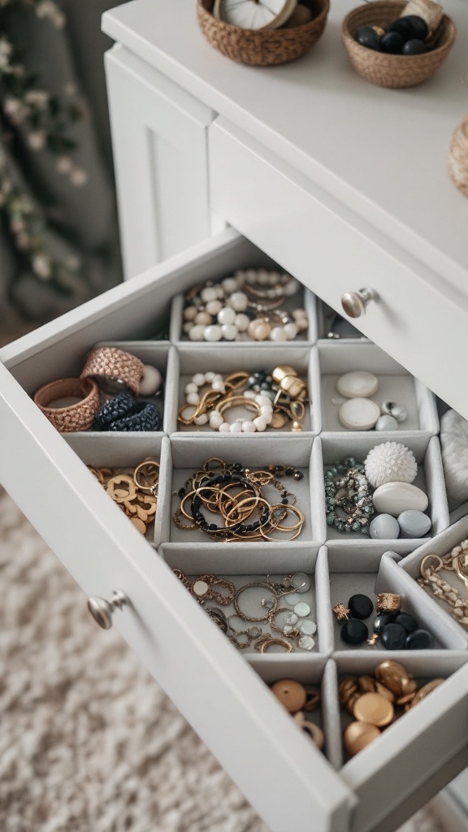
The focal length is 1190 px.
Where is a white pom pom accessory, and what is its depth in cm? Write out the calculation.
Position in the image: (390, 464)
Endpoints: (365, 469), (415, 461)
Size in the image = sqrt((415 - 365)**2 + (469 - 461)**2) = 51 px
Physical size ~ 4.6 cm
Distance from the camera = focal length * physical size / size in the image = 1190 * 4.6 / 51 = 107.3 cm
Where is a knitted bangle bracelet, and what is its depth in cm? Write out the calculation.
Position in the image: (71, 411)
Endpoints: (34, 400), (98, 407)
Size in the image = sqrt((98 - 34)**2 + (407 - 400)**2) = 64 px
Physical size ~ 6.0 cm
Distance from the camera = focal length * physical size / size in the image = 1190 * 6.0 / 64 = 111.6 cm
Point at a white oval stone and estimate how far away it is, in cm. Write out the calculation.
Position in the image: (399, 498)
Endpoints: (372, 498), (428, 499)
Size in the image = sqrt((428 - 372)**2 + (499 - 498)**2) = 56 px
Physical size ~ 5.0 cm
Distance from the camera = focal length * physical size / size in the image = 1190 * 5.0 / 56 = 106.2 cm
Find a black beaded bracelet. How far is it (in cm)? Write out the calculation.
Position in the image: (127, 415)
Endpoints: (96, 415), (160, 415)
Size in the image = 160 - 96 = 64 px
Physical size ~ 5.9 cm
Distance from the camera = focal length * physical size / size in the image = 1190 * 5.9 / 64 = 109.7 cm
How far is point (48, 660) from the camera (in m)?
1.45
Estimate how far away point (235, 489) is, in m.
1.12
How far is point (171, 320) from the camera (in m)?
1.17
